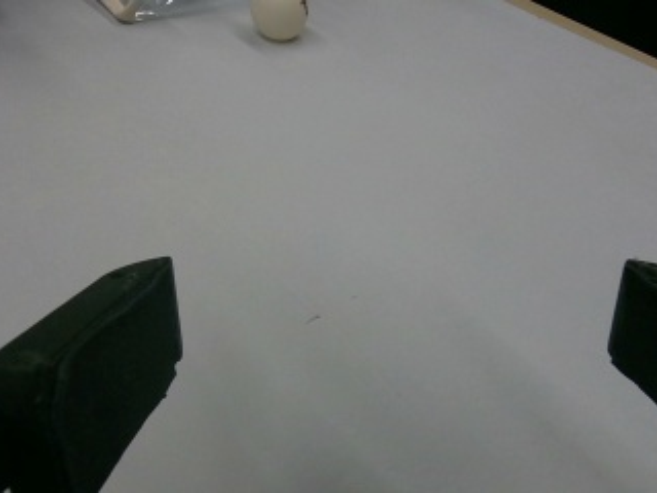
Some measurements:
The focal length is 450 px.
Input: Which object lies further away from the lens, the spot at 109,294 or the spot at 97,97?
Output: spot at 97,97
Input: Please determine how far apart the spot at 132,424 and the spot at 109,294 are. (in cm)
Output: 2.1
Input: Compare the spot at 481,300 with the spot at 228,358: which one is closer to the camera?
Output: spot at 228,358
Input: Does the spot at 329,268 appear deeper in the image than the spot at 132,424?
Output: Yep.
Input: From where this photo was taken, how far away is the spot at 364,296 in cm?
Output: 18.1
